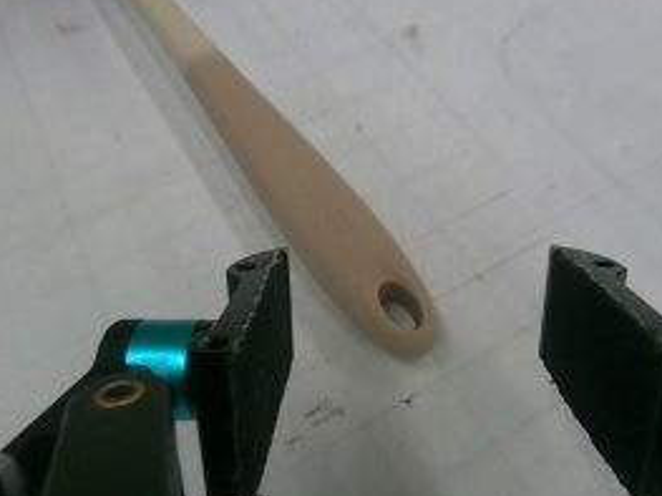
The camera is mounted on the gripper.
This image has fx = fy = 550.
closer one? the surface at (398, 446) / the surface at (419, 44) It looks like the surface at (398, 446) is nearer.
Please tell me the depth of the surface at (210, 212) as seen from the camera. I'd say 17.1 cm.
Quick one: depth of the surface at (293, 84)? Roughly 19.9 cm from the viewpoint.
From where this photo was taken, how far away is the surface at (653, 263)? Around 14.8 cm.
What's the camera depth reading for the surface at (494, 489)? 12.1 cm from the camera.
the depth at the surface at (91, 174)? Roughly 18.4 cm.
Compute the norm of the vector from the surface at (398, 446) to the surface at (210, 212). roughly 9.0 cm
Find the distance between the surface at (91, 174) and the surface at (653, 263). Roughly 17.4 cm.
